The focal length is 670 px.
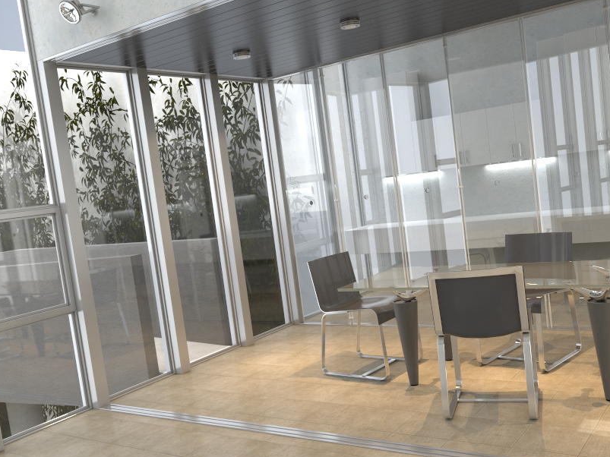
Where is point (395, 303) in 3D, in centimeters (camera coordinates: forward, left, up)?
(476, -64, -53)

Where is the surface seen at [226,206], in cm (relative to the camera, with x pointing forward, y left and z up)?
(660, 77, 21)

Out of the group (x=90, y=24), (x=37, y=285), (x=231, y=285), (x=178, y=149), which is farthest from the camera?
(x=231, y=285)

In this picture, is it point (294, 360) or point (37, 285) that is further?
point (294, 360)

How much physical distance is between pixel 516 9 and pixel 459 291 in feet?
8.91

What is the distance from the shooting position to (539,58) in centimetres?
569

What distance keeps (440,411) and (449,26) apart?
326 cm

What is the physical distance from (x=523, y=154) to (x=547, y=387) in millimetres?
2225

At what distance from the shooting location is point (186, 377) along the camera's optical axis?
5.81 meters

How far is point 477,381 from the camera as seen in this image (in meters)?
4.75

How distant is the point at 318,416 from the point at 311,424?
149 millimetres

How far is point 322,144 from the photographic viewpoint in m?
6.96

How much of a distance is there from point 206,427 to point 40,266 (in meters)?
1.75

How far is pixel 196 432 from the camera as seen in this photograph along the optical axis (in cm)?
442

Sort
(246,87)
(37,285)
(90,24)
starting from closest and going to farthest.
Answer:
(90,24) < (37,285) < (246,87)

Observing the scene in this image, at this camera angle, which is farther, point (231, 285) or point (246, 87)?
point (246, 87)

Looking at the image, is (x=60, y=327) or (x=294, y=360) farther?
(x=294, y=360)

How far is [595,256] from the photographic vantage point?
5606mm

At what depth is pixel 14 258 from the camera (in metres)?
4.83

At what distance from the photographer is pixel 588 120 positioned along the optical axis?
5510mm

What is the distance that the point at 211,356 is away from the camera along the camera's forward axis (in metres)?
6.42

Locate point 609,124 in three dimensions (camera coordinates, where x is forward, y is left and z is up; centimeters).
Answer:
(541, -242, 82)

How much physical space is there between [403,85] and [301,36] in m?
1.39
